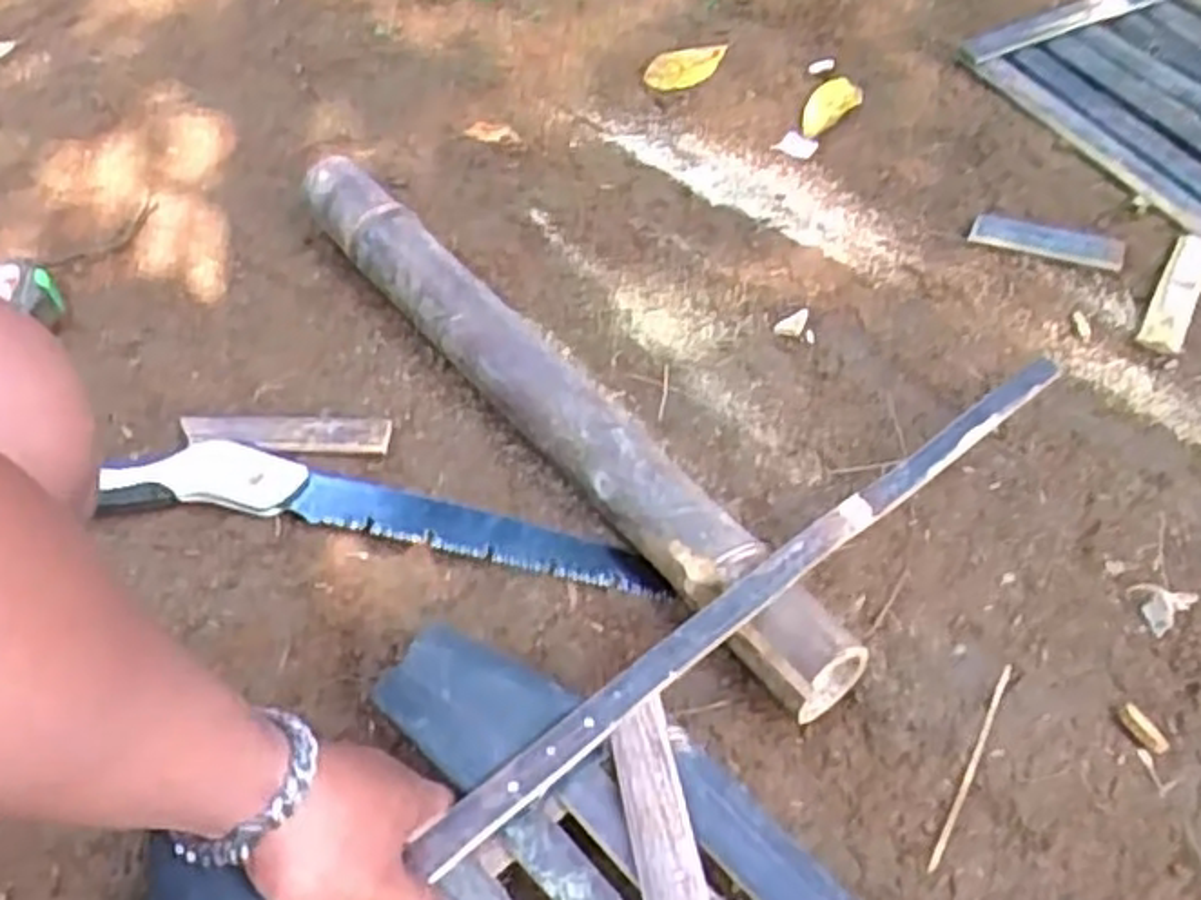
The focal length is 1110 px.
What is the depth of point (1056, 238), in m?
0.866
